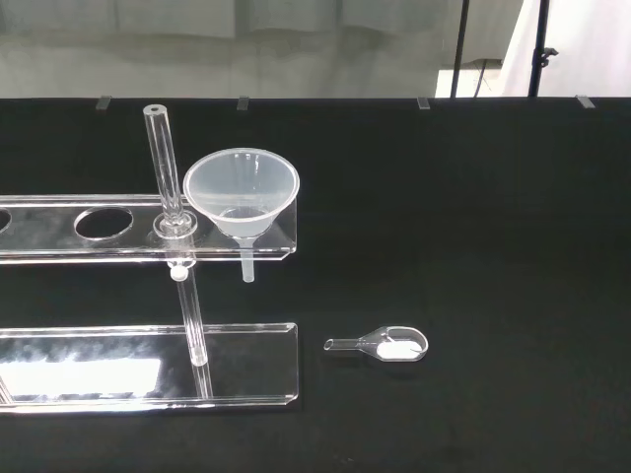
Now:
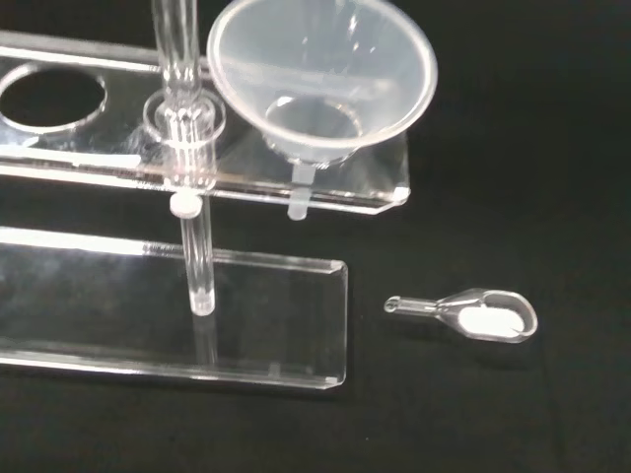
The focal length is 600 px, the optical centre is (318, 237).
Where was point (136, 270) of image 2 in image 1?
[153, 344]
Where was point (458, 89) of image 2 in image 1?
[374, 206]
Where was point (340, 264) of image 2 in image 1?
[292, 325]
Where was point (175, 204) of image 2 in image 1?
[172, 273]
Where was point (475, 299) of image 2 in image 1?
[383, 333]
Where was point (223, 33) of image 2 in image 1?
[190, 178]
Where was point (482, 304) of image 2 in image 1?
[388, 337]
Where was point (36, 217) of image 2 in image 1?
[85, 319]
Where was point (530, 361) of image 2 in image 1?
[428, 372]
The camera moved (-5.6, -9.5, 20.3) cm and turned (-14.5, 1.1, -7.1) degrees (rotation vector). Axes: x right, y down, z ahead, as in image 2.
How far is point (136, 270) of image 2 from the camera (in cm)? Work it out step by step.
Match in image 1: (153, 344)
Lens distortion: small
With the camera's turn undone = (153, 344) rotated by (14.5, -1.1, 7.1) degrees = (139, 170)
Disparity in y = 170 - 270 = -100 px
Pixels from centre = 170 - 237 = -67 px
Depth = (focal length × move down - pixels from centre × move ahead) / disparity = (600 × (-9.5) - (-67) × 20.3) / (-100) = (-5700 - (-1360.1)) / (-100) = -4339.9 / (-100) = 43.4 cm
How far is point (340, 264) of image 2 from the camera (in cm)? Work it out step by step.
Match in image 1: (292, 325)
Lens distortion: small
With the camera's turn undone = (292, 325) rotated by (14.5, -1.1, 7.1) degrees = (279, 168)
Disparity in y = 168 - 264 = -96 px
Pixels from centre = 168 - 237 = -69 px
Depth = (focal length × move down - pixels from centre × move ahead) / disparity = (600 × (-9.5) - (-69) × 20.3) / (-96) = (-5700 - (-1400.7)) / (-96) = -4299.3 / (-96) = 44.8 cm
